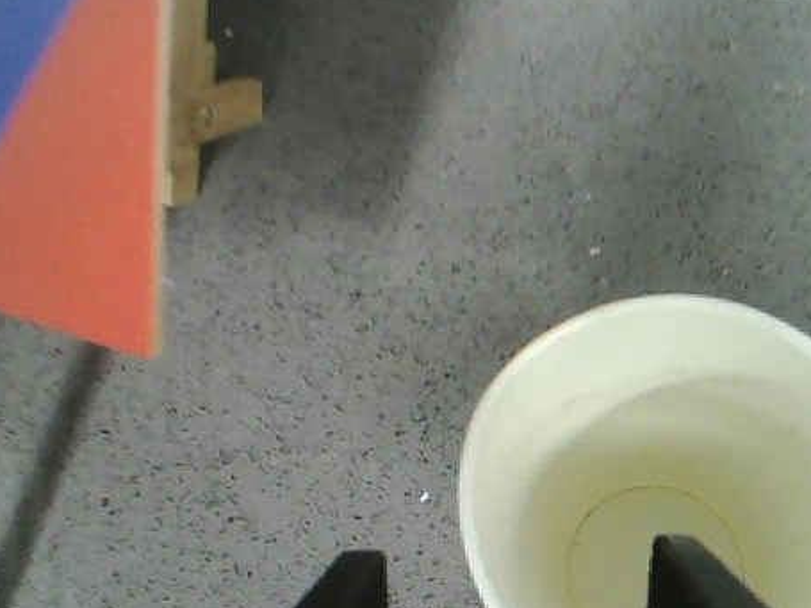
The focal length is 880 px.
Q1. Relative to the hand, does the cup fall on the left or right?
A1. right

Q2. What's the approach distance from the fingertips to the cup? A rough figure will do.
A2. roughly 11 centimeters

